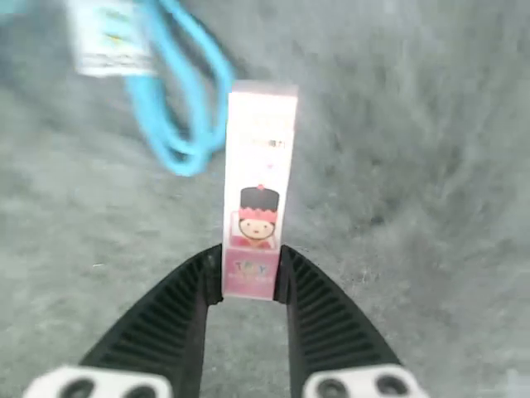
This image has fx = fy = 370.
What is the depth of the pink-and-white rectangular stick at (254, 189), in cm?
11.3
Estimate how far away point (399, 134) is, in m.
0.201
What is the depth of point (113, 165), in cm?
20.1
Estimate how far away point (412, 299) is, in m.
0.222
